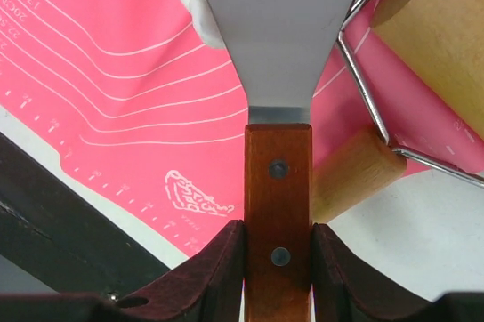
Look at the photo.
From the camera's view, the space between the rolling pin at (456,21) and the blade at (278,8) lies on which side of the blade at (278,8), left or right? right
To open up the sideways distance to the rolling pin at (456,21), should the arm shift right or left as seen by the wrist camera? left
